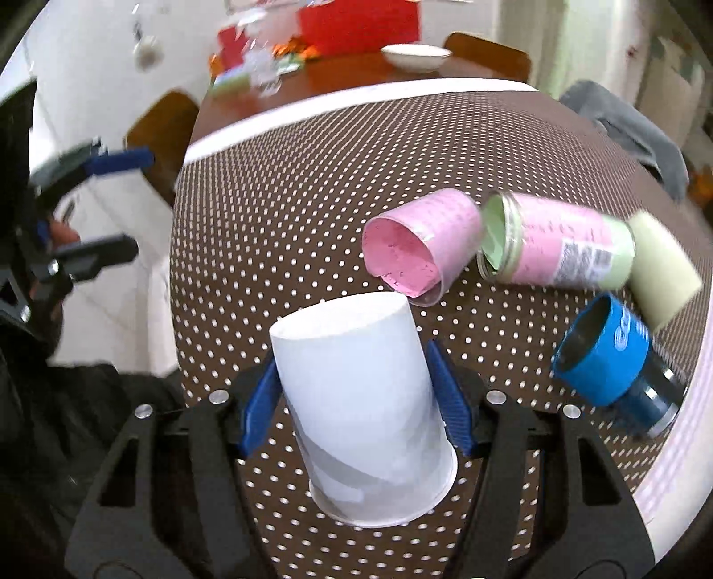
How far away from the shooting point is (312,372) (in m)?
0.08

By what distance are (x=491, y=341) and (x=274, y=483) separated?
0.16 metres

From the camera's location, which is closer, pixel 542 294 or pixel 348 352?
pixel 348 352

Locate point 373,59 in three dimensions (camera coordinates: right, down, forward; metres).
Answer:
(0.046, -0.617, 0.595)

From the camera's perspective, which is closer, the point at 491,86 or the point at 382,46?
the point at 491,86

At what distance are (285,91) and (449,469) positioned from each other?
629 mm

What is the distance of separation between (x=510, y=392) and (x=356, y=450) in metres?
0.12

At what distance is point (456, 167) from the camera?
0.27 meters

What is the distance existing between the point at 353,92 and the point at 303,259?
0.38m

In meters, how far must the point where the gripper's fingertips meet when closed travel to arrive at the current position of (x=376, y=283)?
0.07

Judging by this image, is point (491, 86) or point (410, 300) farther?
point (491, 86)

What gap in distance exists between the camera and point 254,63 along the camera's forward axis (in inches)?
16.94

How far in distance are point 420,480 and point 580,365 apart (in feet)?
0.37

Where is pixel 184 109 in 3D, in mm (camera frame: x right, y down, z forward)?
(-528, -515, 603)

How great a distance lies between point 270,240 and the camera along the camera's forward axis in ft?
0.74

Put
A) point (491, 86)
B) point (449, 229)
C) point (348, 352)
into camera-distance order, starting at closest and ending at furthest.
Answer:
1. point (348, 352)
2. point (449, 229)
3. point (491, 86)

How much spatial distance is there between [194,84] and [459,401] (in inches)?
46.16

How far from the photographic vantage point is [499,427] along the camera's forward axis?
0.198 feet

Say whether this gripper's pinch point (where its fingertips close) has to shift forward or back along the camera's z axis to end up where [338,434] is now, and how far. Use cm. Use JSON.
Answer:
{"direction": "back", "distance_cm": 4.9}

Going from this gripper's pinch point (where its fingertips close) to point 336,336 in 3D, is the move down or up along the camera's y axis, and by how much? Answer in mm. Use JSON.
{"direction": "up", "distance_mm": 19}

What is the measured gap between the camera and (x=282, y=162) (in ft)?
0.96

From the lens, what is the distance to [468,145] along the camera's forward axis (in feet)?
0.95

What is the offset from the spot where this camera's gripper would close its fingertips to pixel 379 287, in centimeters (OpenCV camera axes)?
(1.4, -3.0, 6.3)

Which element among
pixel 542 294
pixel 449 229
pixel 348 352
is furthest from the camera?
pixel 542 294

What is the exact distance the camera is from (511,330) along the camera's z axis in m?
0.17

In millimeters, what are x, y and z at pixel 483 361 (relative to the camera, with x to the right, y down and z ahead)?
(80, 53, 156)

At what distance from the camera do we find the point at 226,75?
0.59 m
